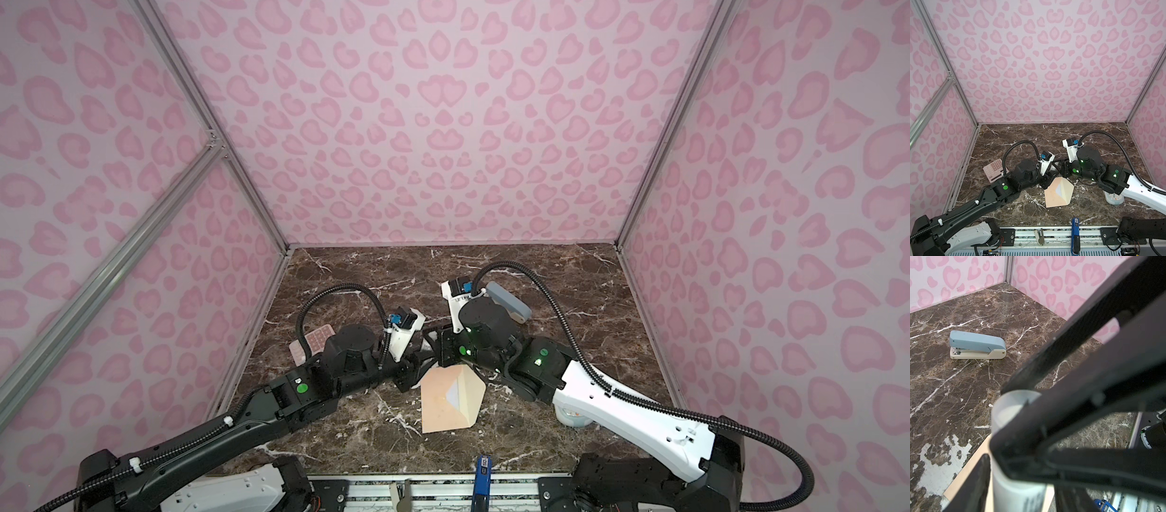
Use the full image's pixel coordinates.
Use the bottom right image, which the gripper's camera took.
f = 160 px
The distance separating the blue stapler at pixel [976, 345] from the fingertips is 350 millimetres.
